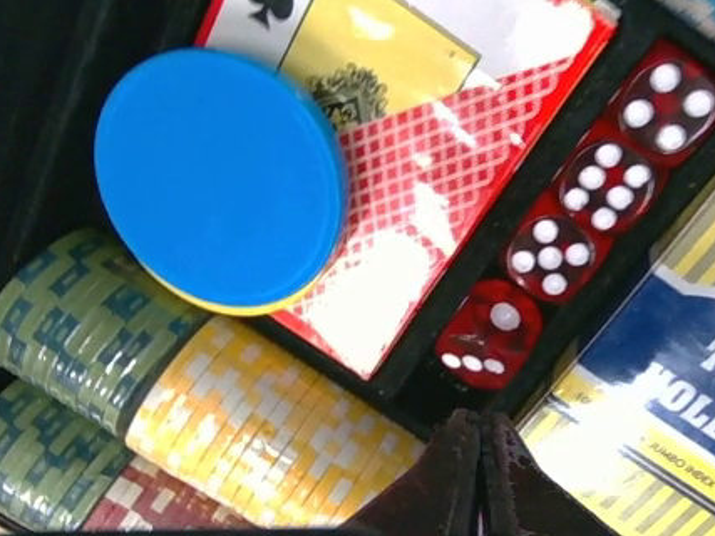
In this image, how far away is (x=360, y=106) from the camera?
0.141 m

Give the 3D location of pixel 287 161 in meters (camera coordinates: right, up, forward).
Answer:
(-0.012, 0.019, 0.138)

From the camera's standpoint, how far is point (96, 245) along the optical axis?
17.0 cm

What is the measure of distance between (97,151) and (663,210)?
0.357 ft

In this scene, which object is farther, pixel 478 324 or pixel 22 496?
pixel 22 496

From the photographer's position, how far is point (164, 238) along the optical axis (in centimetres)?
15.2

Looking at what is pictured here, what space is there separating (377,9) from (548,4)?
31mm

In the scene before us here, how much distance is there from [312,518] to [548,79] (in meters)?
0.103

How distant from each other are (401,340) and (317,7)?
69 mm

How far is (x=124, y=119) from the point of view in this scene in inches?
5.72

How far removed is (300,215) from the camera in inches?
5.56

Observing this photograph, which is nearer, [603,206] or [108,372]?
[603,206]

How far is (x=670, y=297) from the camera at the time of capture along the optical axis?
0.438ft

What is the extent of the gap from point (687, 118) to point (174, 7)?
0.315 ft

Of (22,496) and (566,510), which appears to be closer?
(566,510)

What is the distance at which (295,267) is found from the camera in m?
0.146

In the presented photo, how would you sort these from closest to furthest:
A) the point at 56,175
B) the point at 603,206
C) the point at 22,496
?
the point at 603,206 → the point at 56,175 → the point at 22,496

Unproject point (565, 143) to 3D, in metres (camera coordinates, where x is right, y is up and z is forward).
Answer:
(0.039, 0.024, 0.134)

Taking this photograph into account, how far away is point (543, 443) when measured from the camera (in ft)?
0.507

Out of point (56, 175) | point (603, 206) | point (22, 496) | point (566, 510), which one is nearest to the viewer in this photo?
point (566, 510)

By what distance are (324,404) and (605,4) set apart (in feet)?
0.327

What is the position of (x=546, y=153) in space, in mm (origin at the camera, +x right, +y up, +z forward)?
(36, 22, 136)

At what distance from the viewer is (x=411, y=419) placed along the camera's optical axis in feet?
0.543
